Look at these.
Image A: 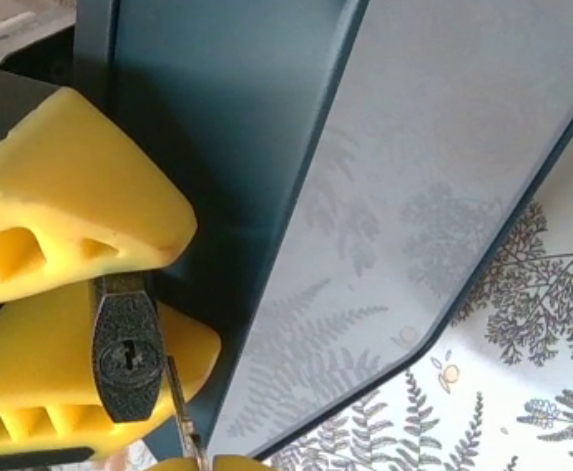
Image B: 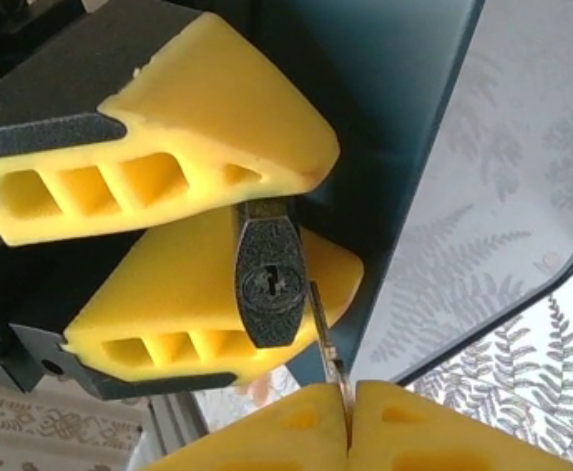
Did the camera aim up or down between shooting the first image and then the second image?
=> down
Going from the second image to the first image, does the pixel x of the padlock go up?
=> no
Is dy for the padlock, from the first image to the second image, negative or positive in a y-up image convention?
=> positive
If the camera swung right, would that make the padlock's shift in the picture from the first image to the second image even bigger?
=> no
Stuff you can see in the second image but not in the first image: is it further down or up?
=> down
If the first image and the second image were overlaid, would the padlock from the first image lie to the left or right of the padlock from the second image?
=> left
